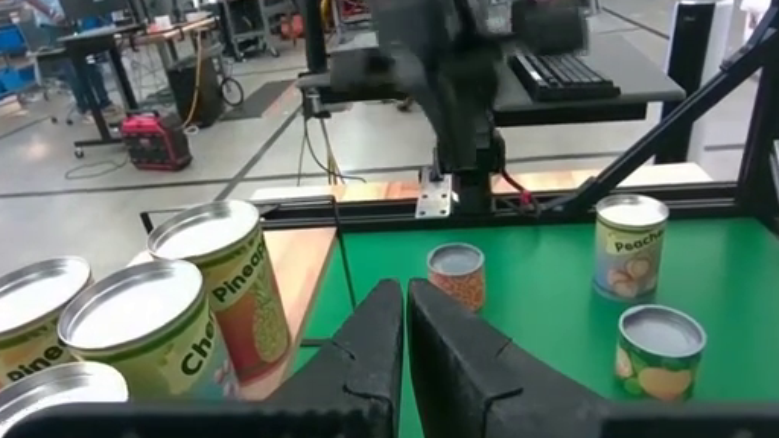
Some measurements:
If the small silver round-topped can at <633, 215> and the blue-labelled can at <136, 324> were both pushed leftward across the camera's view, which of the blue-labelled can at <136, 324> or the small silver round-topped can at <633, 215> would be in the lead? The blue-labelled can
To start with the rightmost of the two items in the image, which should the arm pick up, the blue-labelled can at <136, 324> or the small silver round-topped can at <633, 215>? The small silver round-topped can
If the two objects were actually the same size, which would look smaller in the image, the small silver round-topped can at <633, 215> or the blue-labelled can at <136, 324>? The small silver round-topped can
